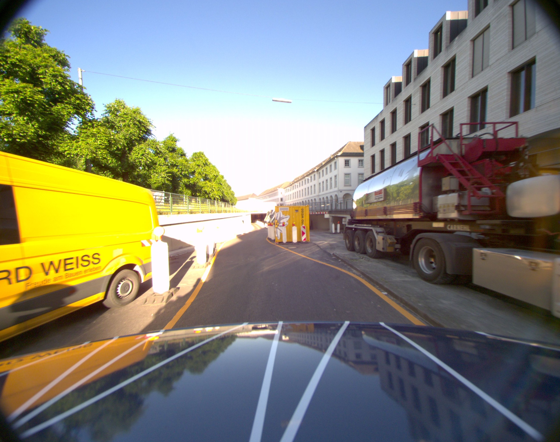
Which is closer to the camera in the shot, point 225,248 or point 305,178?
point 225,248

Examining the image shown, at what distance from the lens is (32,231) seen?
2550 mm

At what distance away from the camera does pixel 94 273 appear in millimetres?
3271

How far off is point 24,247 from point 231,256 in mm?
7509

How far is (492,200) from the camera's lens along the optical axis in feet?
12.0

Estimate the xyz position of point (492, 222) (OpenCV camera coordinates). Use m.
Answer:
(3.75, -0.02, 3.49)

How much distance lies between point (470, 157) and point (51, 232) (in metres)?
7.45

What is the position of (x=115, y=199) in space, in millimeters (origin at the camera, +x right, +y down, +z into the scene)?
(-3254, -458, 3858)

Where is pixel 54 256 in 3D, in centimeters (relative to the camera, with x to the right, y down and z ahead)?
(-315, 47, 273)

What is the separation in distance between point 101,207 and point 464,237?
7.07m

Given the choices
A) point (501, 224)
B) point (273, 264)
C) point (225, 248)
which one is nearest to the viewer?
point (501, 224)

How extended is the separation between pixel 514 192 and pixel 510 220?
2.42 ft

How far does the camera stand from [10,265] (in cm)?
231

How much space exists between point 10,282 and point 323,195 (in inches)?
2045

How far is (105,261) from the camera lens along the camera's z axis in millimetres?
3484

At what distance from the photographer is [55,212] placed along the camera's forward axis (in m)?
2.84

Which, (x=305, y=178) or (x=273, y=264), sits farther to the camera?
(x=305, y=178)

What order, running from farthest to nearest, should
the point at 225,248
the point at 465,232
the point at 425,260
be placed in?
the point at 225,248, the point at 425,260, the point at 465,232

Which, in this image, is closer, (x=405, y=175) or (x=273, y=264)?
(x=405, y=175)

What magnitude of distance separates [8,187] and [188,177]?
29.2 m

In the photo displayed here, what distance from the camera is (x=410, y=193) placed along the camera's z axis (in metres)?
5.14

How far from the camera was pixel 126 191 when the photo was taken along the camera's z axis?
415 cm

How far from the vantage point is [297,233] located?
13.9 meters
